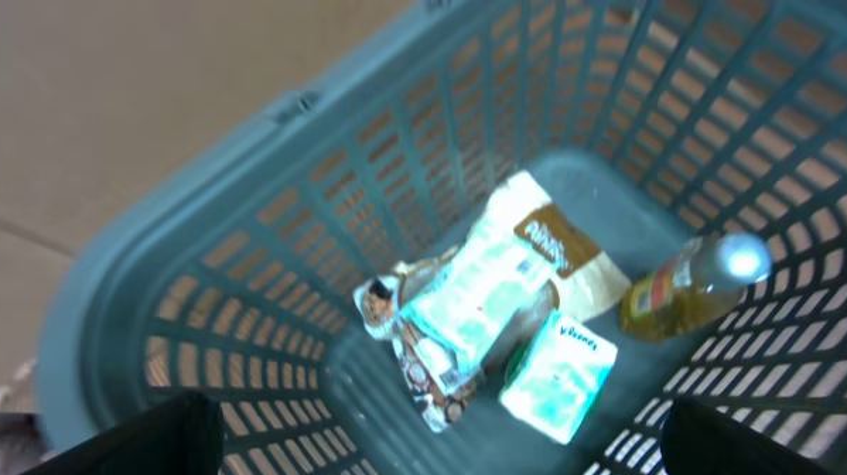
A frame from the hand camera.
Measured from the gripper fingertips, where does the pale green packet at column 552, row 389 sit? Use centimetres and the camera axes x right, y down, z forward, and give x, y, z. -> (7.9, 5.4, 20.6)
